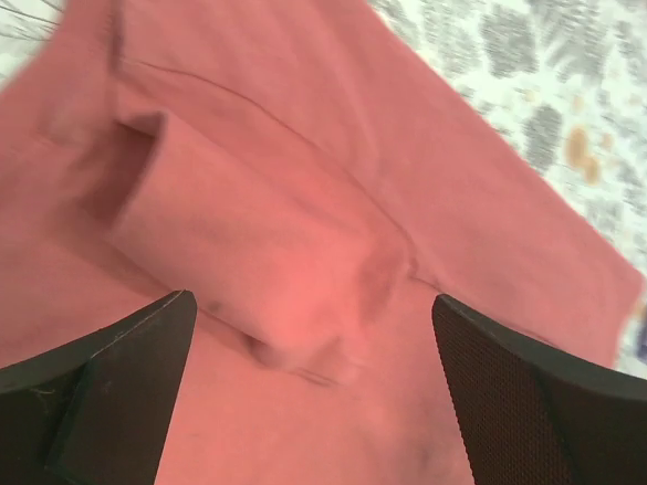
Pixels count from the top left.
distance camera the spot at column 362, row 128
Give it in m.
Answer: around 0.289m
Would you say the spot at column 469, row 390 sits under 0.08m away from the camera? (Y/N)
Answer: N
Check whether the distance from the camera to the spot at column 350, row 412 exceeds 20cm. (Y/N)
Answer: Y
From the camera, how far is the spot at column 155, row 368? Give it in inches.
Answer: around 4.5in
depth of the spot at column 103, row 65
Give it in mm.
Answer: around 190mm
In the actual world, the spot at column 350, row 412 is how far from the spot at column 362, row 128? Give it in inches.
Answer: around 7.8in
